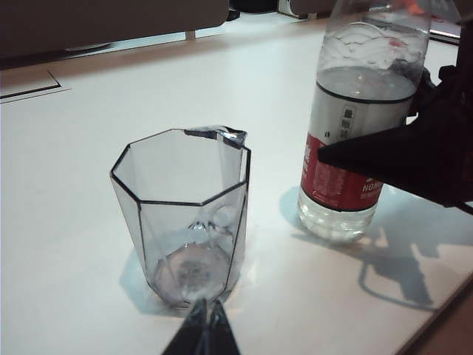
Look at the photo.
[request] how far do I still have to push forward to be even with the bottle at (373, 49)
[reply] ~0.143 m
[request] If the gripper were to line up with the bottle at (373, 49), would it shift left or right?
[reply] right
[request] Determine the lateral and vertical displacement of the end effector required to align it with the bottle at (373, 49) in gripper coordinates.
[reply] right: 0.084 m / up: 0.050 m
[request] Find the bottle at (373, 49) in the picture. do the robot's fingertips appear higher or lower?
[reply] lower
